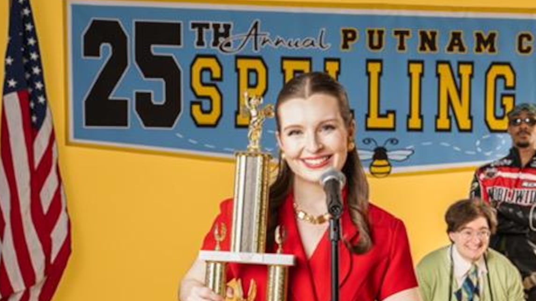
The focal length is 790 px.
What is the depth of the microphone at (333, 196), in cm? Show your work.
Opposite edges: (333, 168), (333, 218)
Physical size across the view ≈ 9.1 cm
Apparent size = 218 − 168 = 50 px
Depth = focal length × physical size ÷ apparent size = 790 × 9.1 ÷ 50 = 143.8 cm
